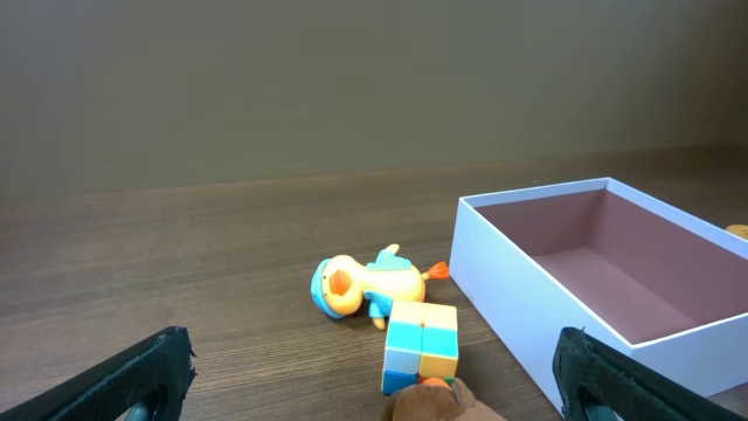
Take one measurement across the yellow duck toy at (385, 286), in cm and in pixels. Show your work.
Real span ≈ 12.2 cm
Endpoints: (315, 301), (448, 274)
Span in pixels = √((448 − 315)² + (301 − 274)²) = 136 px
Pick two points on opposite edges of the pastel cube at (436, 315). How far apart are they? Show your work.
Real span ≈ 2.3 cm
Endpoints: (424, 314), (456, 318)
Span in pixels = √((456 − 424)² + (318 − 314)²) = 32 px
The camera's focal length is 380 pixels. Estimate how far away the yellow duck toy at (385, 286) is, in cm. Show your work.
Depth = focal length × real span / span in pixels = 380 × 12.2 / 136 = 34.1 cm
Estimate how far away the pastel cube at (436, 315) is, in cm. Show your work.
Depth = focal length × real span / span in pixels = 380 × 2.3 / 32 = 27.3 cm
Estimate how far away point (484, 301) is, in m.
0.34
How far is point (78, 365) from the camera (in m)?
0.29
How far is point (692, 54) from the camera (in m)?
0.70
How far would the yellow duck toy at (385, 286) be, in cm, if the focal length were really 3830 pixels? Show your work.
Depth = focal length × real span / span in pixels = 3830 × 12.2 / 136 = 343.6 cm
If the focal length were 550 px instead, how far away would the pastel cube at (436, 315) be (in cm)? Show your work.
Depth = focal length × real span / span in pixels = 550 × 2.3 / 32 = 39.5 cm
